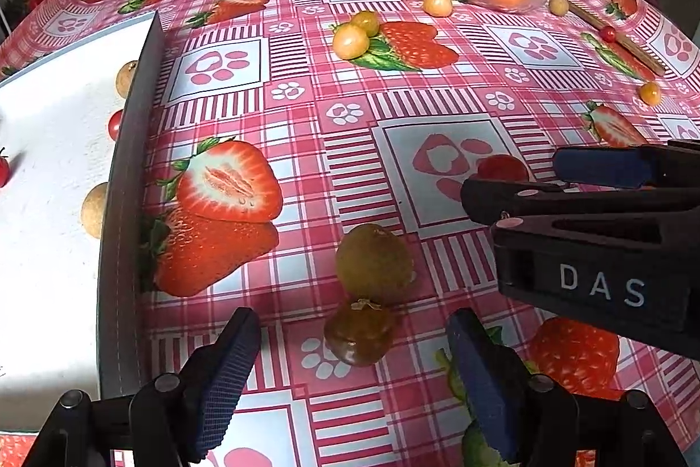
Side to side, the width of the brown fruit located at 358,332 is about 2.2 centimeters.
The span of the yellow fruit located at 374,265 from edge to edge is 2.7 centimeters.
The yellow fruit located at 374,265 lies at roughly 11.3 centimeters from the camera.
